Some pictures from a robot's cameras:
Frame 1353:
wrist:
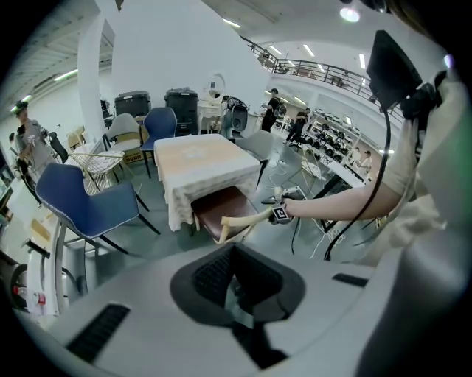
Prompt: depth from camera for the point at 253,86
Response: 2.47 metres

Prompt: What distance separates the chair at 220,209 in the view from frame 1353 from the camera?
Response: 0.66 metres

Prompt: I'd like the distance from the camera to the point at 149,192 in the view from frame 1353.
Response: 1.13 metres

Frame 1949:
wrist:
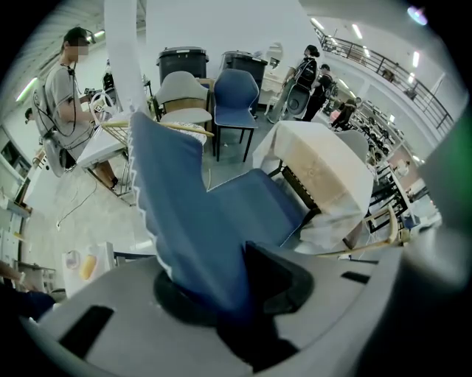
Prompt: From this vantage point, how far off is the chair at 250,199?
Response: 0.51 metres

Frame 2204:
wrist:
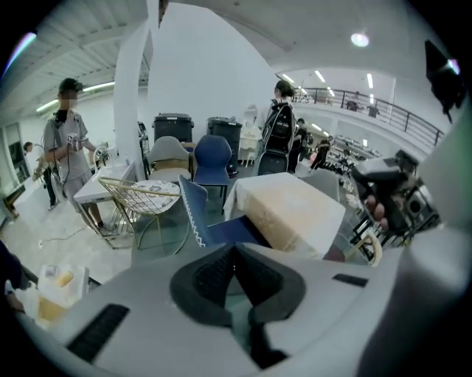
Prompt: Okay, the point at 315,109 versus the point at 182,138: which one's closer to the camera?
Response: the point at 182,138

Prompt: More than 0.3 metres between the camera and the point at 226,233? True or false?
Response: true

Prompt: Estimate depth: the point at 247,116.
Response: 2.40 metres

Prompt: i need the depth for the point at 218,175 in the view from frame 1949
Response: 1.07 metres

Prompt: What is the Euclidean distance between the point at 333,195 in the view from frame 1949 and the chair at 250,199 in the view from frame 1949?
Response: 0.37 metres

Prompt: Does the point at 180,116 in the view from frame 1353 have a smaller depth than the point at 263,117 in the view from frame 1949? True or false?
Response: true

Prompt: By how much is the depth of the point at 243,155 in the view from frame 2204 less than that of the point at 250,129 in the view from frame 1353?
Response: 0.42 metres

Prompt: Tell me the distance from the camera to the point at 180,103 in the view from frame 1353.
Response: 1.48 metres

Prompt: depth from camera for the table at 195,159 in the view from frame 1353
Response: 0.65 metres

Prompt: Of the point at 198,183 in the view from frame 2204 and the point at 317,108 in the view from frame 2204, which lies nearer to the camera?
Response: the point at 198,183 in the view from frame 2204

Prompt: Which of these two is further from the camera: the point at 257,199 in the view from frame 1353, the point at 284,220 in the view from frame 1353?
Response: the point at 257,199 in the view from frame 1353

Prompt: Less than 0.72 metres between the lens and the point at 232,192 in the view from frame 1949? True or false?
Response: true

